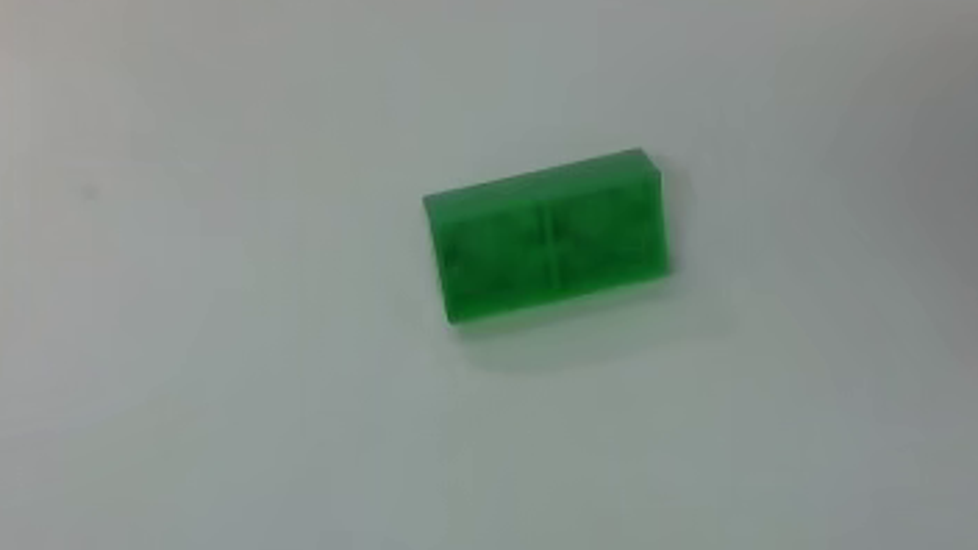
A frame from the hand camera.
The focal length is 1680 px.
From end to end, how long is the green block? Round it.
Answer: 3 centimeters
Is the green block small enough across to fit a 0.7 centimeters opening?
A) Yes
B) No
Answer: B
